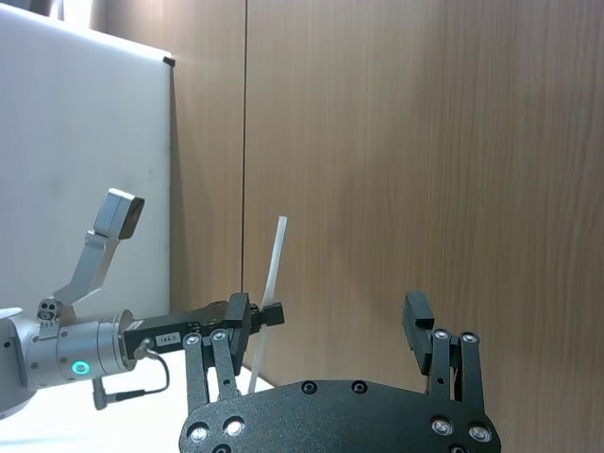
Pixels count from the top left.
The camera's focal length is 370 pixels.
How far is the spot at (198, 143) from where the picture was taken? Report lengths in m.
I'd estimate 0.819 m.
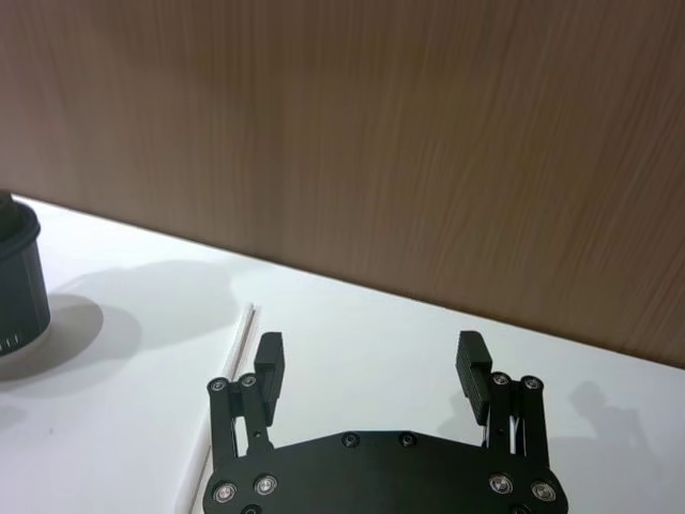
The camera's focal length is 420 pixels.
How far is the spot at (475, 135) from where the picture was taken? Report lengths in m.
I'd estimate 0.313 m.
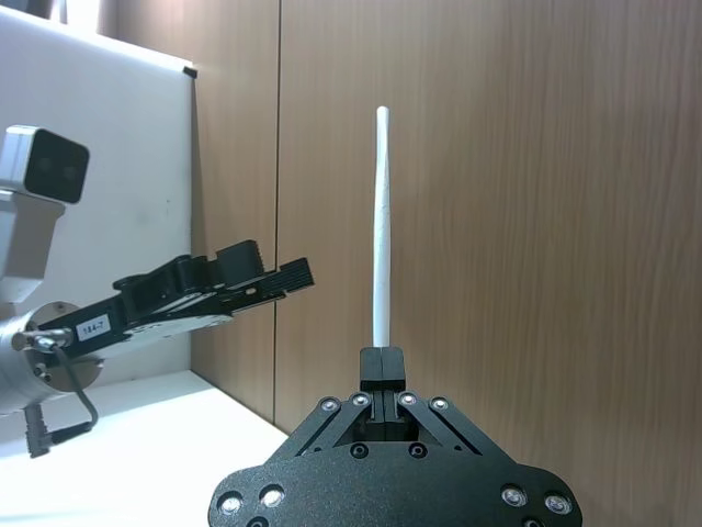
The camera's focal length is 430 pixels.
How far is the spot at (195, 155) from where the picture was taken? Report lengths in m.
I'd estimate 0.917 m.
